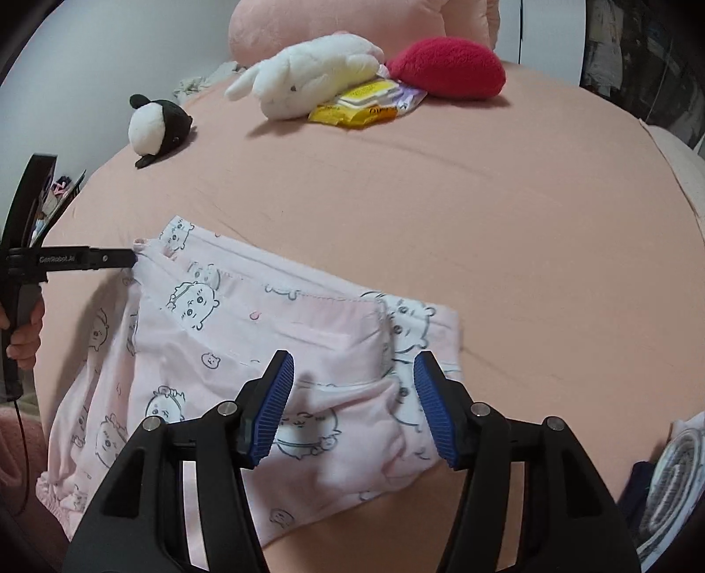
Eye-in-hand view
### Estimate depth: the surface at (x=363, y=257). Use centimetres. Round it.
19

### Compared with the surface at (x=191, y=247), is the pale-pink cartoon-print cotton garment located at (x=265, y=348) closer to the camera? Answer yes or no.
yes

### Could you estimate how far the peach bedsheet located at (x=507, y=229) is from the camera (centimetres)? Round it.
18

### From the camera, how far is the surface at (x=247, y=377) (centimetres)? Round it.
14

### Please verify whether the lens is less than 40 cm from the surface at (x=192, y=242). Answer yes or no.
yes

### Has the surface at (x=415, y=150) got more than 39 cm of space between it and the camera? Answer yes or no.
no

